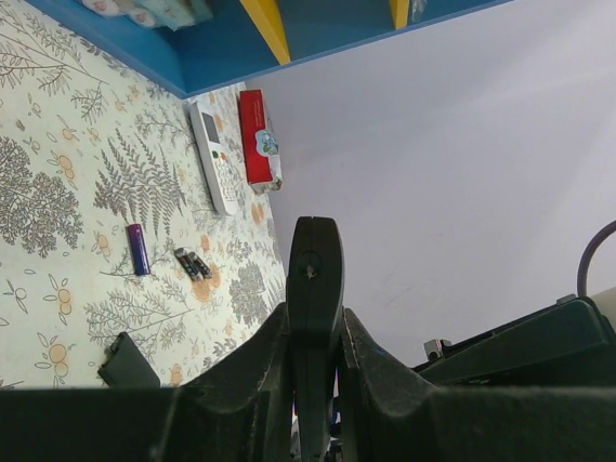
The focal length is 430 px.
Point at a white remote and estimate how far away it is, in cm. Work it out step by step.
Location: (222, 177)
Edges: (199, 102), (233, 215)
Size in the image = sqrt((233 - 199)^2 + (215 - 102)^2) = 118 px
Real size ≈ 14.5 cm
Depth = focal length * real size / size in the image = 430 * 14.5 / 118 = 52.8 cm
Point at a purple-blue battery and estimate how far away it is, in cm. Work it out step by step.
Location: (135, 233)
Edges: (133, 224), (142, 275)
Size in the image = sqrt((142 - 133)^2 + (275 - 224)^2) = 52 px
Real size ≈ 4.3 cm
Depth = focal length * real size / size in the image = 430 * 4.3 / 52 = 35.6 cm
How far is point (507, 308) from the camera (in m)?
0.796
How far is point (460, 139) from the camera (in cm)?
81.8
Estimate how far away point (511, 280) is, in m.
0.796
